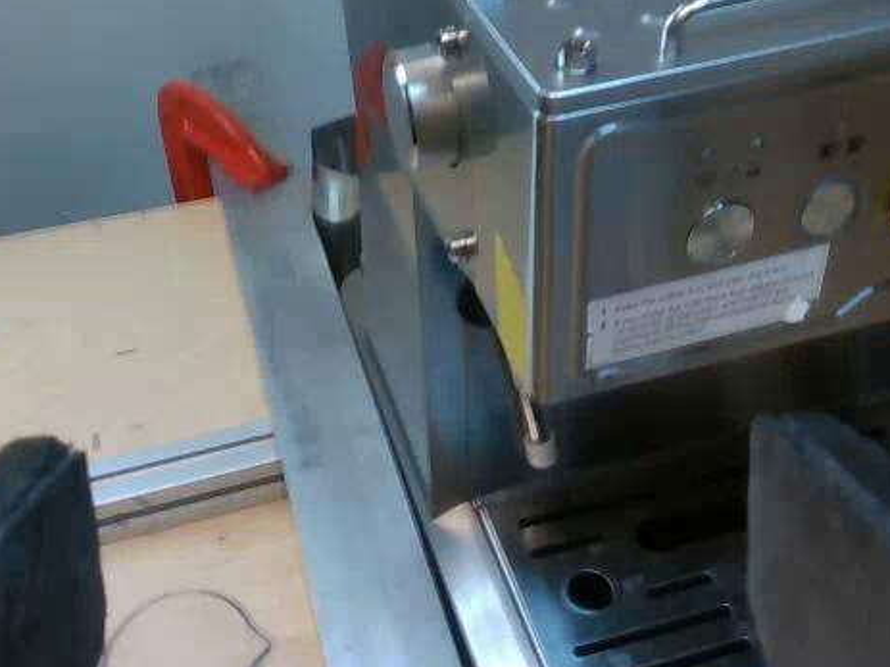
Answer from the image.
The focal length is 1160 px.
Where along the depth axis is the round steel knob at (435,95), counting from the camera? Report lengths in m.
Close to 0.313 m.
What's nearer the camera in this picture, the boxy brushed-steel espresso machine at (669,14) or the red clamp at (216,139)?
That's the boxy brushed-steel espresso machine.
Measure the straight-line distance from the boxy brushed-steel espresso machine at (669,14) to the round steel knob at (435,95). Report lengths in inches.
About 2.8 in, straight-line.
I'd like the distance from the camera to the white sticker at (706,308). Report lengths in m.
About 0.304 m.
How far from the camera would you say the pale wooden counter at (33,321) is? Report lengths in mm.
The depth is 701 mm.
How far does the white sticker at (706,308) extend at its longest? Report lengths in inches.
I'd put the white sticker at (706,308) at 2.5 in.
